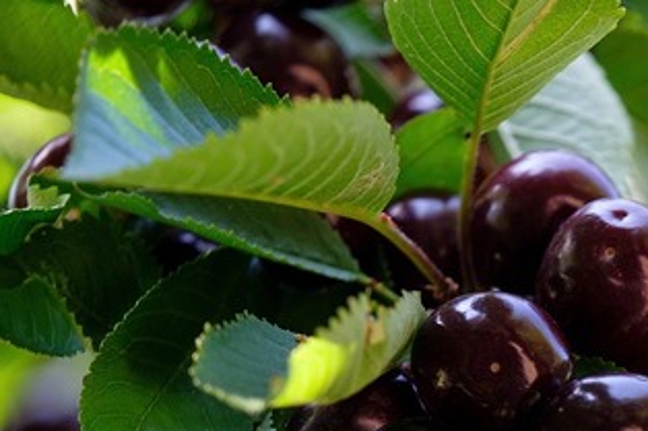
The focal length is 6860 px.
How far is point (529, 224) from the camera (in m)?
1.096
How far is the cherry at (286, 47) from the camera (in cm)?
113.9
